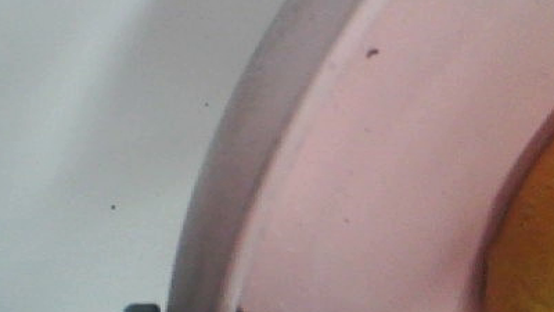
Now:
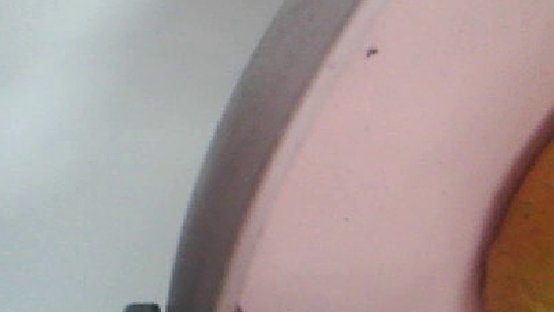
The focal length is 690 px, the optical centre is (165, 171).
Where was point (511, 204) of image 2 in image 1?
moved
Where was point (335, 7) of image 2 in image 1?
moved
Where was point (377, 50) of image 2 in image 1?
moved
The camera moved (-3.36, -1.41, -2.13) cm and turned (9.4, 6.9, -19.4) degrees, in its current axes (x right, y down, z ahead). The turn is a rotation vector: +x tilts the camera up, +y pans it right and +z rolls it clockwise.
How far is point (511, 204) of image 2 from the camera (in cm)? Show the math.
In image 1: it moved, so can't triangulate
Depth by eye: about 14.2 cm
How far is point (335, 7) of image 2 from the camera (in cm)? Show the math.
In image 1: it moved, so can't triangulate
Depth by eye: about 8.2 cm
